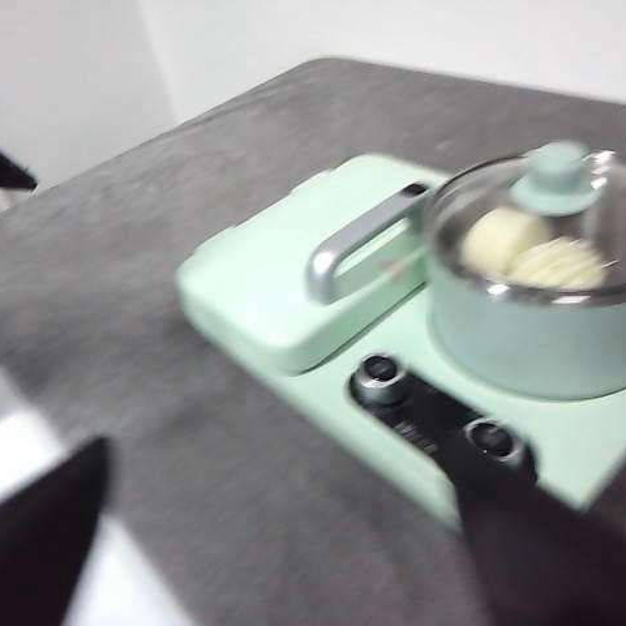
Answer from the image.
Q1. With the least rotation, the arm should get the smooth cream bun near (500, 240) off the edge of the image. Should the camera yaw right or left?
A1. Left.

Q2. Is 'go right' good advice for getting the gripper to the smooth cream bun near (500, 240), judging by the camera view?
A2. Yes.

